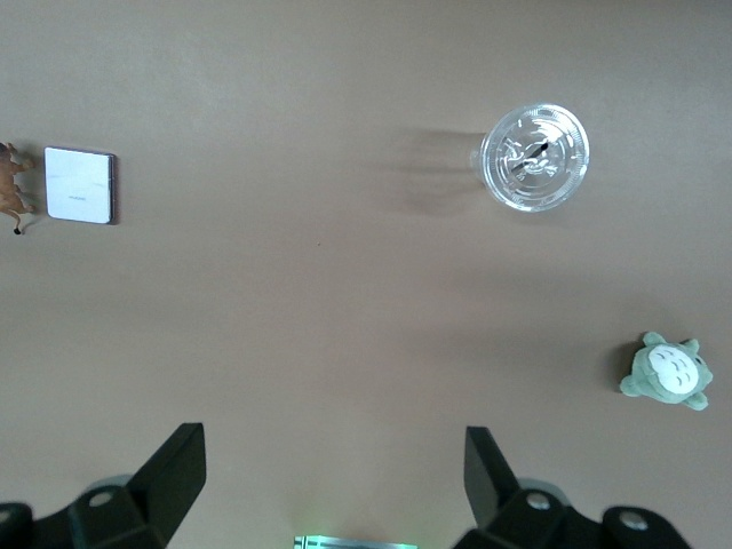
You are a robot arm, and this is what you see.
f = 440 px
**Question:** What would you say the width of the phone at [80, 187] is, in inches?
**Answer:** roughly 3.2 in

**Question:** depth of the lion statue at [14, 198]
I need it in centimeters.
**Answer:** About 53.0 cm from the camera.

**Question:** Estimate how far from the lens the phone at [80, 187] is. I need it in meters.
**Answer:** It's about 0.534 m away.

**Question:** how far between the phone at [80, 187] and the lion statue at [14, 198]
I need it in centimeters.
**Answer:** About 7.9 cm.

